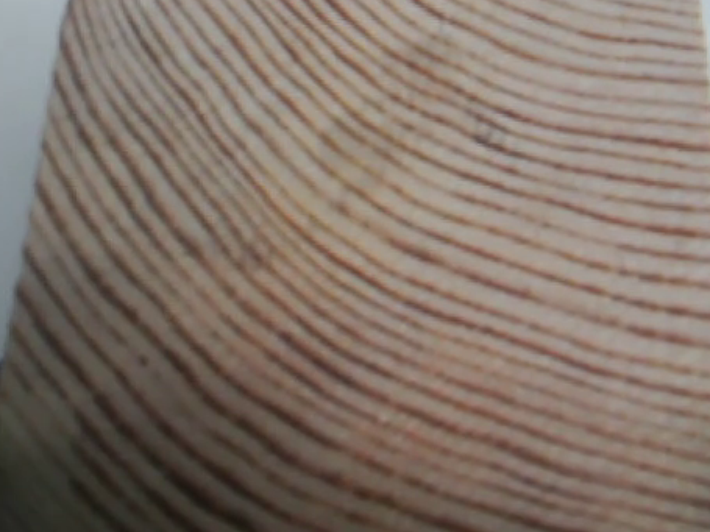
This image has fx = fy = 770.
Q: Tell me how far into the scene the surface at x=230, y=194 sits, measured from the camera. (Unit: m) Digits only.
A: 0.09
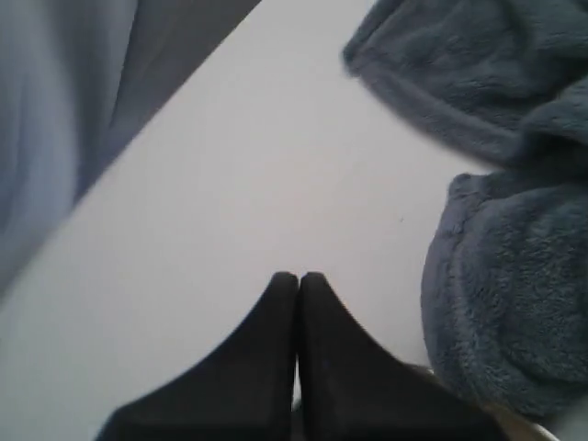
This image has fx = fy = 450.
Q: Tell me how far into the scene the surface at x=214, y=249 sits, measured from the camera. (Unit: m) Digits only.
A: 0.44
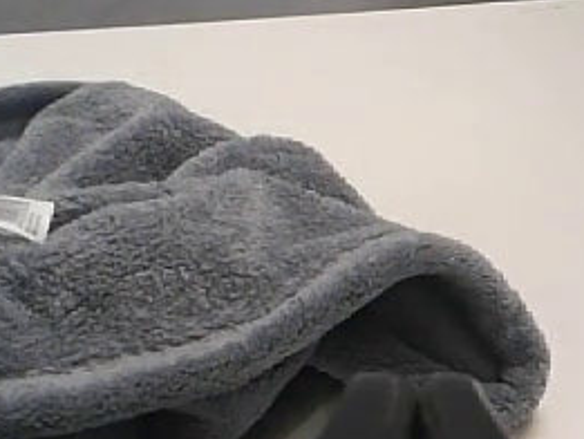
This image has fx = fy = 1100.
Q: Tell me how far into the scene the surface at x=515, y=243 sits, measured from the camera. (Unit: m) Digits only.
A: 0.46
